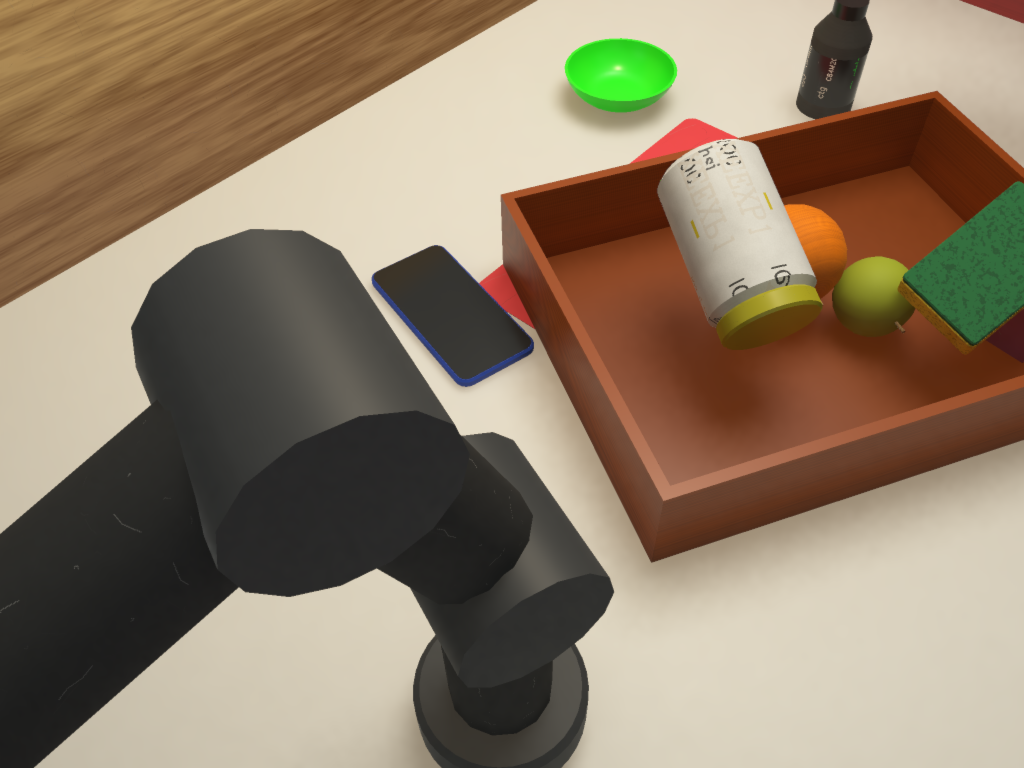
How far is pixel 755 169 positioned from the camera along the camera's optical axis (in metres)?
0.64

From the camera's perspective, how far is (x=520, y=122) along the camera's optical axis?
3.032 feet

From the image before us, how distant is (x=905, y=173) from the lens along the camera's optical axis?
0.86 metres

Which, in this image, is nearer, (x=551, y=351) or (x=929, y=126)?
(x=551, y=351)

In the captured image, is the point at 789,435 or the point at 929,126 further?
the point at 929,126

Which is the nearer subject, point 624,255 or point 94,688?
point 94,688

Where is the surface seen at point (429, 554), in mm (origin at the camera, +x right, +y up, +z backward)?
(-29, -60, -329)

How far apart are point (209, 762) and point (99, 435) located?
26.7cm

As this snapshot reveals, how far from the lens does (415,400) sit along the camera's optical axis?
252mm

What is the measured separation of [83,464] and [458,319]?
1.599 feet

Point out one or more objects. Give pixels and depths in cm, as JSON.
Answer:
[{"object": "bottle", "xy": [835, 60], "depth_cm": 86.8}, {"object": "sponge", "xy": [973, 274], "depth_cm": 64.8}]

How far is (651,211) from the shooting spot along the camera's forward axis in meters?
0.80

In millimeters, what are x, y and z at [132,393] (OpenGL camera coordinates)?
(-288, -7, -714)

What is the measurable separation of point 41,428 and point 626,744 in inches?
18.65

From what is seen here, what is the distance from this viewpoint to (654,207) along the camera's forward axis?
79.4 centimetres

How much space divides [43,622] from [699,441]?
49.4cm

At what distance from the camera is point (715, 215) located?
0.63 metres

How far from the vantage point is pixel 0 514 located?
25.49 inches
